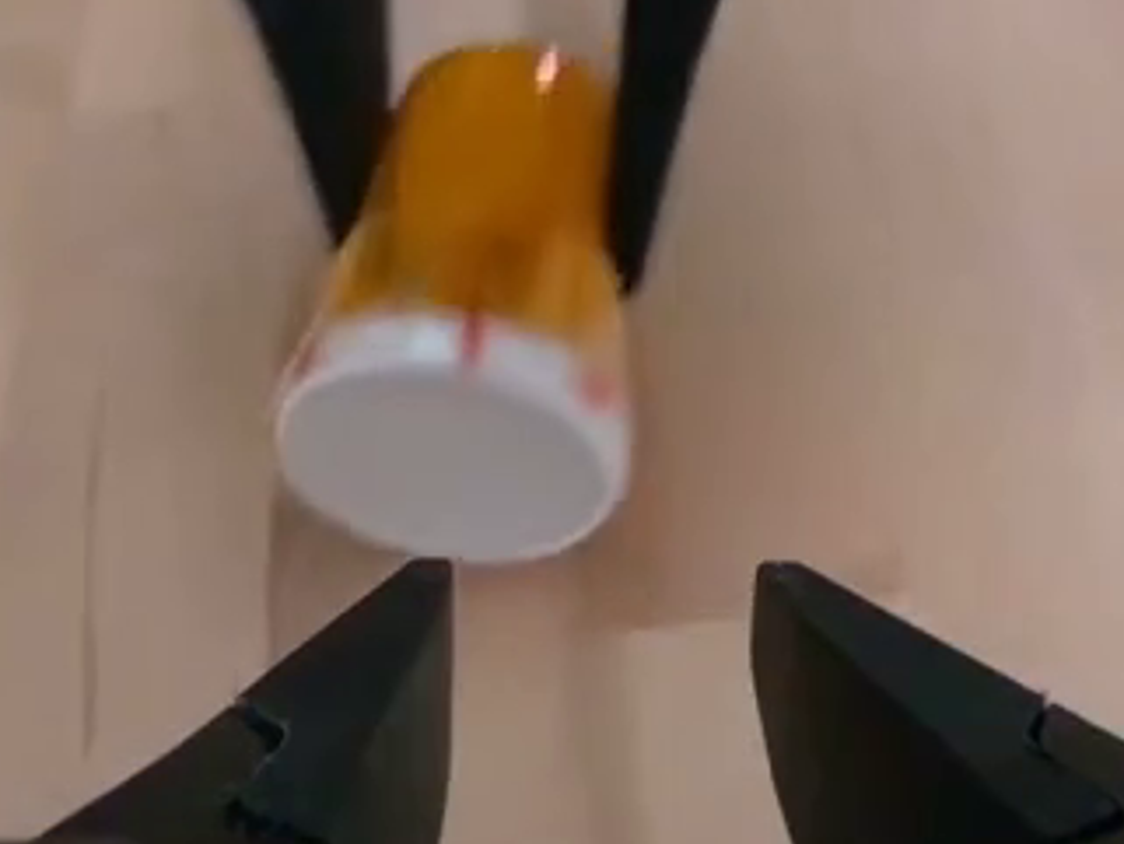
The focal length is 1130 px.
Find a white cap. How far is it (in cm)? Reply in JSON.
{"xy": [446, 457], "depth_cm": 13.4}
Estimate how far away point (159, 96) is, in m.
0.221
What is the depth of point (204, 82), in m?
0.222
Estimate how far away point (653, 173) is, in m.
0.150
